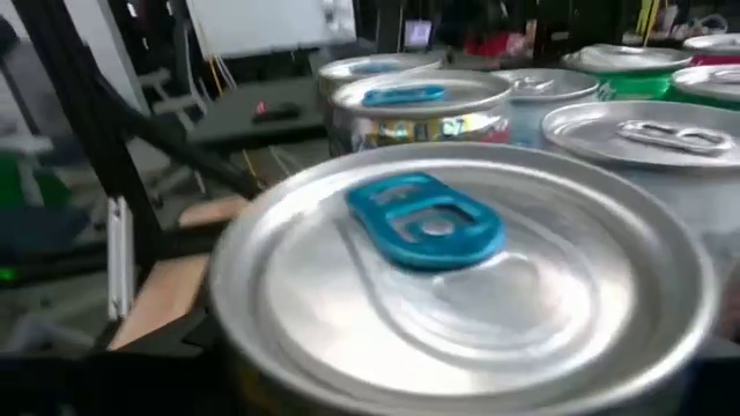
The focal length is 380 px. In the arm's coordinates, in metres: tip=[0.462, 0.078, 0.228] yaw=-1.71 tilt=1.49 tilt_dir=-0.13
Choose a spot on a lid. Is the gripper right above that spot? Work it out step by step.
Lid: pixel (417, 94)
Going straight down, the gripper lands at: (413, 271)
Offset right in the image ≈ 0.006 m
Offset up in the image ≈ 0.015 m
Image right, in the arm's axes = (cos(yaw), sin(yaw)) = (cos(-1.71), sin(-1.71)) = (-0.139, -0.990)
Image up, in the arm's axes = (-sin(yaw), cos(yaw)) = (0.990, -0.139)
Move = offset right × image right + offset up × image up = 0.006 × (-0.139, -0.990) + 0.015 × (0.990, -0.139) = (0.014, -0.008) m
New position = tip + move = (0.462, 0.078) + (0.014, -0.008) = (0.476, 0.070) m
Distance to move = √(0.014² + (-0.008)²) = 0.016 m
Lined up (within 0.02 m)? 0.016 < 0.02, so yes
